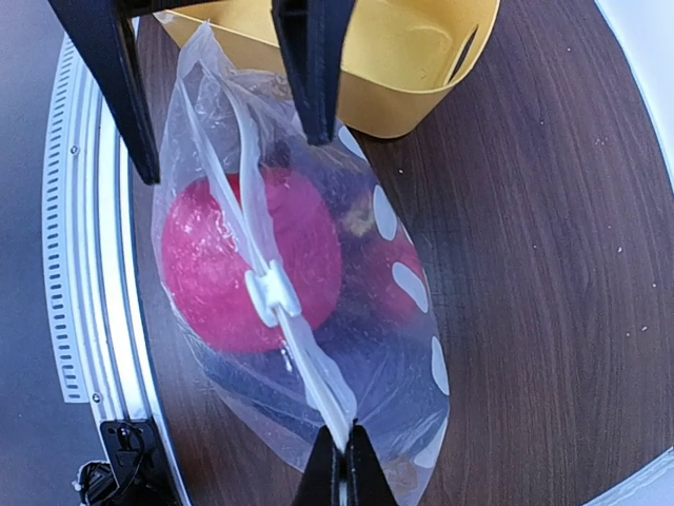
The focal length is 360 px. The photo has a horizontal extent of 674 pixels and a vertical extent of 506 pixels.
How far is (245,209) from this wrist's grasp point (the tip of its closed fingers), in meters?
0.072

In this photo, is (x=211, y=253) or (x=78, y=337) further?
(x=78, y=337)

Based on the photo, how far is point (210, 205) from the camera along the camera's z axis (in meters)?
0.106

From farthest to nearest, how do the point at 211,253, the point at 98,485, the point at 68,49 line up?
the point at 68,49, the point at 98,485, the point at 211,253

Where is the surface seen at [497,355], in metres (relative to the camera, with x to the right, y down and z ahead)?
(0.155, 0.104, 0.324)

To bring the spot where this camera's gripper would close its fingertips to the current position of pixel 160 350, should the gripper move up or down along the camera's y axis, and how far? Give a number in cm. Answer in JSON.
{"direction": "down", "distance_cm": 4.2}

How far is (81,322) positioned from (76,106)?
0.255 meters

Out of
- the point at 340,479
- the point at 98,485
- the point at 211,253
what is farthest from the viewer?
the point at 98,485

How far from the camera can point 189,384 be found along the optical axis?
30.5 centimetres

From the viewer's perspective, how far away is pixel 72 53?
1.091 ft

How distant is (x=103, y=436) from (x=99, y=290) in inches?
6.27

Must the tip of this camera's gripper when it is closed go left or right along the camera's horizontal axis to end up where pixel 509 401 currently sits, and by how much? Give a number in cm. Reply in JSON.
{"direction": "right", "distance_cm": 17.1}

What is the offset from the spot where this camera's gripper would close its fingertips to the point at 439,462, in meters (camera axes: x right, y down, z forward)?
(0.097, 0.159, 0.217)

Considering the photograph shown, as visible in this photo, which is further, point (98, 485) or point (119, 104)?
point (98, 485)

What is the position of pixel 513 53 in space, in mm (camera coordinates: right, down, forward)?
(214, -247, 364)

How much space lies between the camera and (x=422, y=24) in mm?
355

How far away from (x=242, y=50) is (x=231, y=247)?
0.216 meters

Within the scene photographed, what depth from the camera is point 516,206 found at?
34.1 centimetres

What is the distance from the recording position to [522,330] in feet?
1.075

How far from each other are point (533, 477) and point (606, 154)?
15.78 inches

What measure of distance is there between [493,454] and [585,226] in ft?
0.895

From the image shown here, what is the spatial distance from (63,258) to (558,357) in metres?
0.549

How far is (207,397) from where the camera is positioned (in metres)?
0.305

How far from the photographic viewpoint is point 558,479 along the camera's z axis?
1.022 feet

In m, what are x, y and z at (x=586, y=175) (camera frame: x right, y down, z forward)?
(0.291, -0.090, 0.351)

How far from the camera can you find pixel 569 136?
1.166 ft

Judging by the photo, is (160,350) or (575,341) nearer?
(160,350)
